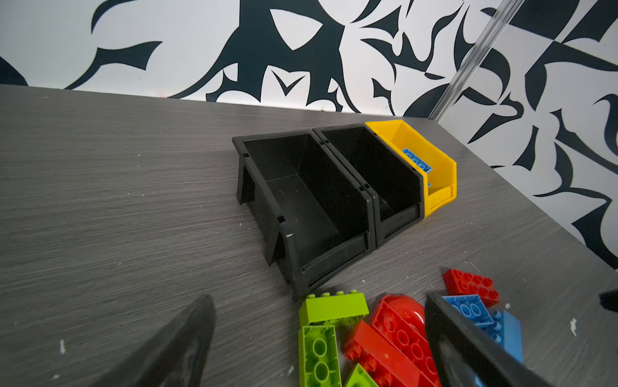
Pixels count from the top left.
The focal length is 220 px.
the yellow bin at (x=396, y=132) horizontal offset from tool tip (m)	right by 0.18
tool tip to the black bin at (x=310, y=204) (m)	0.24
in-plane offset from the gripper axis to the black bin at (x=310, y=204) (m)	left by 0.01, down by 0.09
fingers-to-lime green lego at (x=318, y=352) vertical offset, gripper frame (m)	down by 0.13
